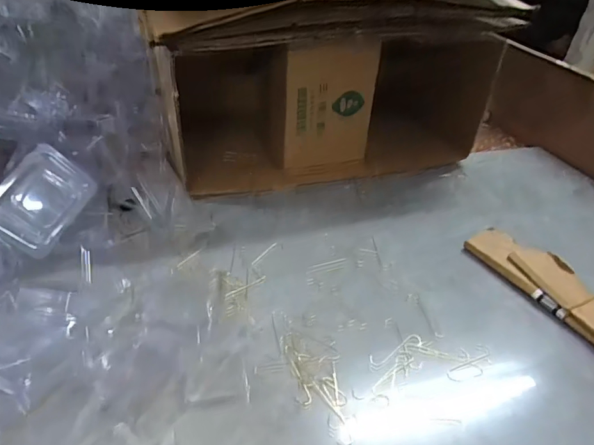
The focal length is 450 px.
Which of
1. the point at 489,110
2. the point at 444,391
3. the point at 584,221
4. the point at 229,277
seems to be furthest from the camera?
the point at 489,110

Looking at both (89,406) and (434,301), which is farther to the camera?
(434,301)

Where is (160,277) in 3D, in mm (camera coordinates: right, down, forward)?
(-157, 64, 512)

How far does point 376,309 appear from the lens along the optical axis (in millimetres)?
507

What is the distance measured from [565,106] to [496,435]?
708 millimetres

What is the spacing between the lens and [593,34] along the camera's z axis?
5.441 ft

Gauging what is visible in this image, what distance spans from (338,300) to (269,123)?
0.379 metres

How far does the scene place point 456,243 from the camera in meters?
0.621

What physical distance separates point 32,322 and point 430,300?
16.58 inches

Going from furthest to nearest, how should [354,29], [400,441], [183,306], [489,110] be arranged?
[489,110], [354,29], [183,306], [400,441]

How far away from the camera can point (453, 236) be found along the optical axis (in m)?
0.635

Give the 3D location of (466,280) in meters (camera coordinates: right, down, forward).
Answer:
(0.211, 0.072, 0.567)

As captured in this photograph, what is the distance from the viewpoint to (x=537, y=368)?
0.453 metres

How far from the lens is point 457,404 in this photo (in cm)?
41.5

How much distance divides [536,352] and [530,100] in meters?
0.636

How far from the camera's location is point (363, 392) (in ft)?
1.360

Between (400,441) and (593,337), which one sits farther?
(593,337)

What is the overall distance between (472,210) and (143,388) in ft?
1.778

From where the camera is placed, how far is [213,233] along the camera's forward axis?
23.35 inches

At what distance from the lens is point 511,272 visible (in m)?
0.561

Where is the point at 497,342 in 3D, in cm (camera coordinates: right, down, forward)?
(21.2, 12.7, 48.4)

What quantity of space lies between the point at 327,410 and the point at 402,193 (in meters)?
0.420

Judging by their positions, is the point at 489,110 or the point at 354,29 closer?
the point at 354,29
